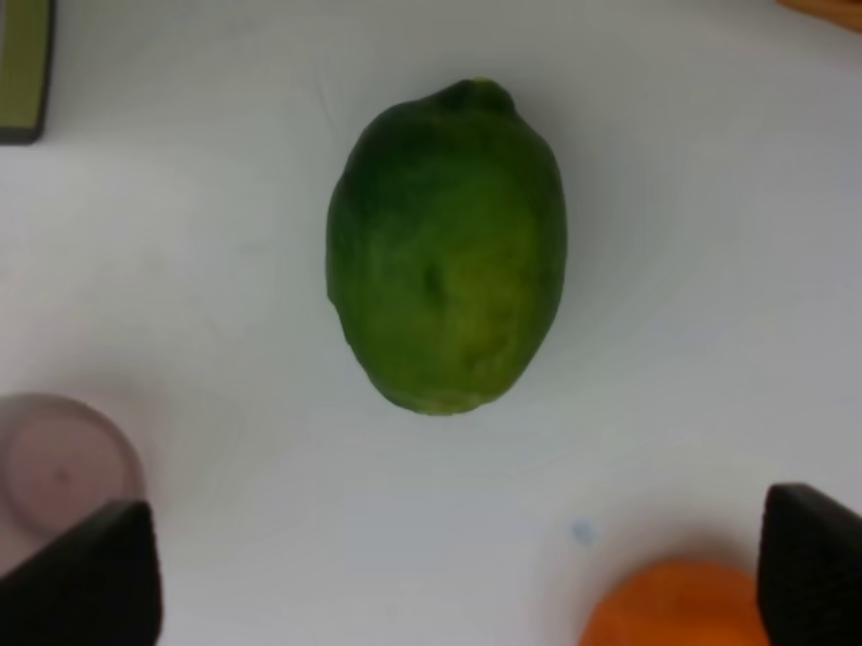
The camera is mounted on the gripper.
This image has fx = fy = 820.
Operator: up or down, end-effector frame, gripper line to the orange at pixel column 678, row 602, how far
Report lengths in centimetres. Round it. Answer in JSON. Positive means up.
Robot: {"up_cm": -11}
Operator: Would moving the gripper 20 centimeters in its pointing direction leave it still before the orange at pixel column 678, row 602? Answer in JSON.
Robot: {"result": false}
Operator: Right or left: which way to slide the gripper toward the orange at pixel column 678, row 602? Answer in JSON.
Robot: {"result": "right"}
